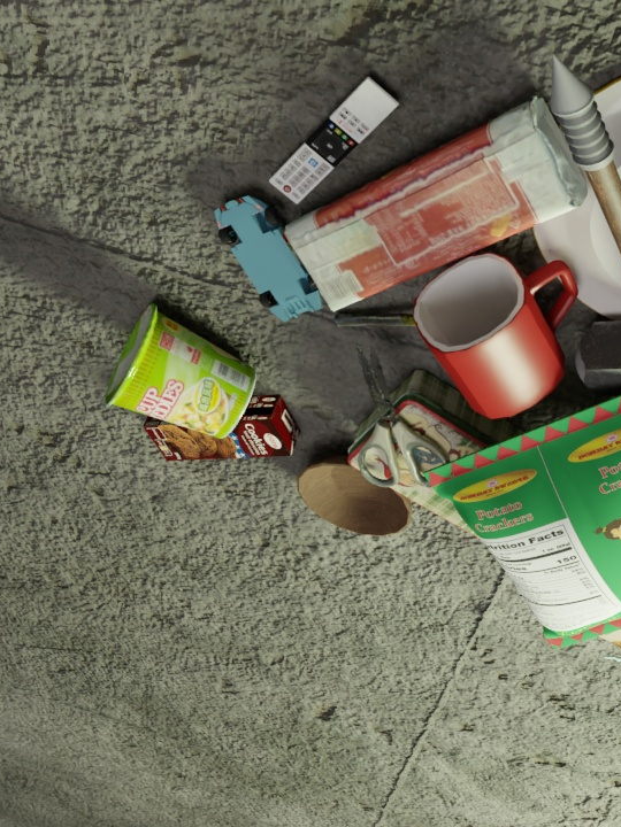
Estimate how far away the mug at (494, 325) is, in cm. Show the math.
Edge pixels: (492, 253), (492, 418)
Actual size ≈ 12.3 cm
Size in the image = 418 − 253 = 165 px
Focal length ≈ 1060 px
Depth = focal length × actual size / size in the image = 1060 × 12.3 / 165 = 79.0 cm
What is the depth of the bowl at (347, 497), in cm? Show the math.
Edge pixels: (302, 473), (400, 530)
Actual size ≈ 11.1 cm
Size in the image = √((400 − 302)² + (530 − 473)²) = 113 px
Depth = focal length × actual size / size in the image = 1060 × 11.1 / 113 = 104.1 cm
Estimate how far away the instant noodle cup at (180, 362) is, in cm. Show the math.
Edge pixels: (123, 349), (247, 406)
Actual size ≈ 12.1 cm
Size in the image = √((247 − 123)² + (406 − 349)²) = 136 px
Depth = focal length × actual size / size in the image = 1060 × 12.1 / 136 = 94.3 cm
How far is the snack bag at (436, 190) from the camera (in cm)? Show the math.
Edge pixels: (310, 278), (568, 146)
Actual size ≈ 20.6 cm
Size in the image = √((568 − 310)² + (278 − 146)²) = 290 px
Depth = focal length × actual size / size in the image = 1060 × 20.6 / 290 = 75.3 cm
